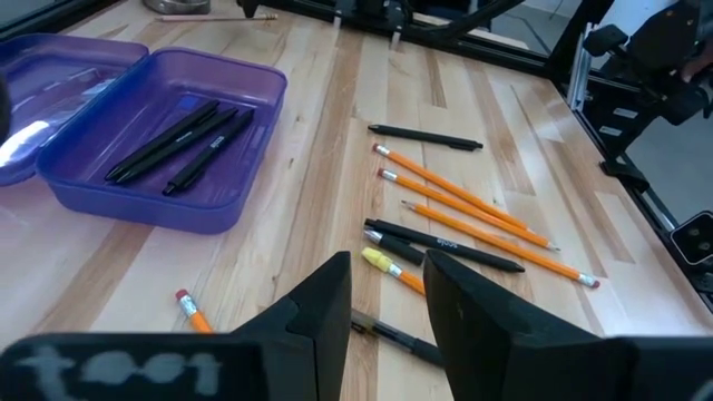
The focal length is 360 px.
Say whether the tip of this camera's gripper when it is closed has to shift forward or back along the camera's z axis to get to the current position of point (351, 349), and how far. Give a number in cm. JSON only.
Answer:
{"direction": "forward", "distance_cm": 12.3}

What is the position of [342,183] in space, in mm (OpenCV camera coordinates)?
(-16, -20, 345)

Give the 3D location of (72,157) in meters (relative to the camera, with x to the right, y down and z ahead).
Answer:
(-0.215, -0.035, 0.268)

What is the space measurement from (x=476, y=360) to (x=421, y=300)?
0.20 meters

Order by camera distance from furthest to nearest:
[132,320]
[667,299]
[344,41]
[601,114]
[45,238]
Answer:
[601,114] → [344,41] → [667,299] → [45,238] → [132,320]

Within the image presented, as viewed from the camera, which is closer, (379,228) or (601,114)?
(379,228)

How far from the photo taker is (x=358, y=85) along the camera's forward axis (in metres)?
0.49

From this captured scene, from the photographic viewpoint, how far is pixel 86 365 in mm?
35

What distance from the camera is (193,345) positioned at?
0.04 metres

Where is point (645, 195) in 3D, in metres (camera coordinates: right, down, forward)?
(0.369, -0.011, 0.460)

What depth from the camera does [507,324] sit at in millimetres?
63

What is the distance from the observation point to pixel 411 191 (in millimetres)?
360

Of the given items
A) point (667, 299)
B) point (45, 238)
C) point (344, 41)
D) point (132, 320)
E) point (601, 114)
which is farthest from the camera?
point (601, 114)

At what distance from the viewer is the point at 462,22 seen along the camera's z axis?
2.087 ft

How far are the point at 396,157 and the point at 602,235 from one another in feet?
0.77

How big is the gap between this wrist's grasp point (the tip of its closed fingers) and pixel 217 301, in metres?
0.17

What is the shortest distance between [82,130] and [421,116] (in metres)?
0.36

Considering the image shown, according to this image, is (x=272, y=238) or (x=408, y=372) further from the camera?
(x=272, y=238)

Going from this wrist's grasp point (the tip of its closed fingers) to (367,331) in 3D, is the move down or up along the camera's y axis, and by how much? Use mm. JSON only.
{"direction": "down", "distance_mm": 66}

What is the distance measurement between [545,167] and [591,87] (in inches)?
13.91

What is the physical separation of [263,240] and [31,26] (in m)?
0.38

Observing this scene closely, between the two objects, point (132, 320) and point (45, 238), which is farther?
point (45, 238)

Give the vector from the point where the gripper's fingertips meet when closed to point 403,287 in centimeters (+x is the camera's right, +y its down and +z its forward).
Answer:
(2.4, 4.5, 16.6)

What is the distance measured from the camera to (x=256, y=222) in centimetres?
28.8

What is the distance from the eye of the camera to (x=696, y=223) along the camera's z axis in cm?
36.2

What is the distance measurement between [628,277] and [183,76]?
496mm

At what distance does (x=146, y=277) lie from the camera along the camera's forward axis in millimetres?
234
